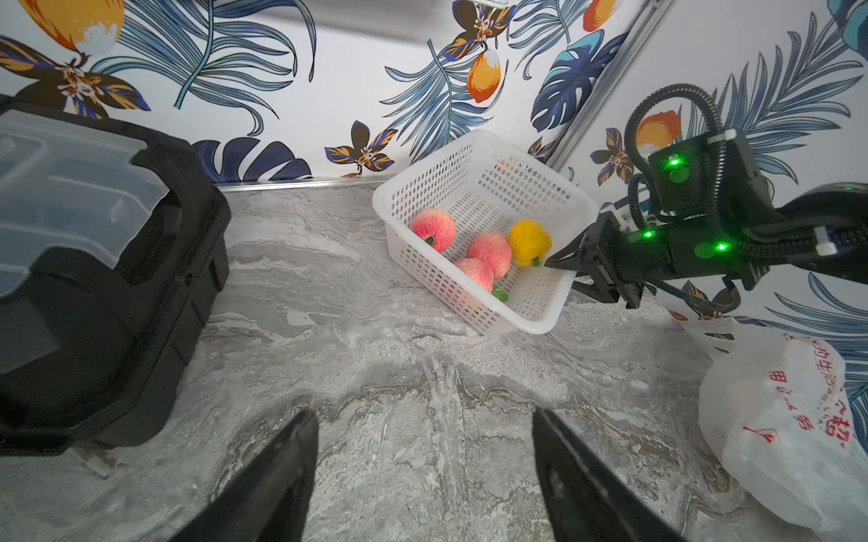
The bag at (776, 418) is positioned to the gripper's right.
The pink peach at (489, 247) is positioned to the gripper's right.
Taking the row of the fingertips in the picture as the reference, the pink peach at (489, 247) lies above it.
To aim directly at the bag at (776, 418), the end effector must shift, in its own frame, down.
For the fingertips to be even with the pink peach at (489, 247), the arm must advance 38.2 centimeters.
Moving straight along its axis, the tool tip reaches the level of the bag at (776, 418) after 15.2 centimeters.
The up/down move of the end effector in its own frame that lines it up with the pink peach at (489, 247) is 12.1 centimeters down.
